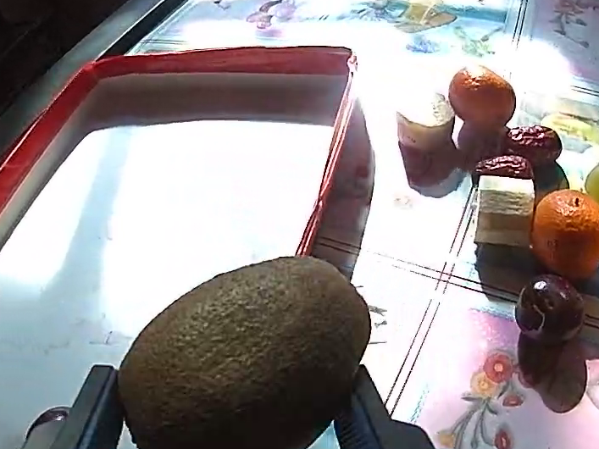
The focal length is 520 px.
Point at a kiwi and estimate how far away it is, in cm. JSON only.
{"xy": [245, 371], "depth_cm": 9.9}
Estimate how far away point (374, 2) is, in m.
0.35
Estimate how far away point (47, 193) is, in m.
0.32
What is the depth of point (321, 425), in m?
0.10
